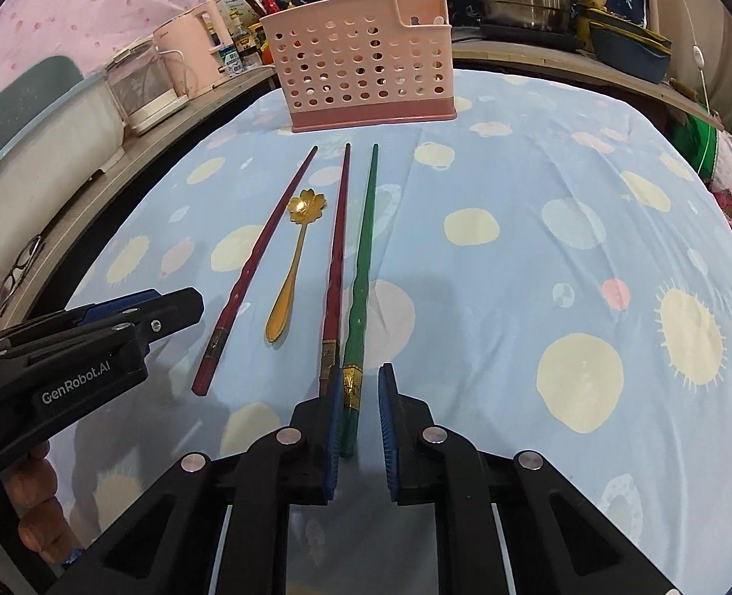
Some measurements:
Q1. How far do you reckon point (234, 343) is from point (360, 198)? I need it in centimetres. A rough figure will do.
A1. 13 cm

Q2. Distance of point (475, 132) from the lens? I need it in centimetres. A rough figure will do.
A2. 25 cm

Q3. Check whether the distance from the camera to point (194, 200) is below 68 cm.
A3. yes

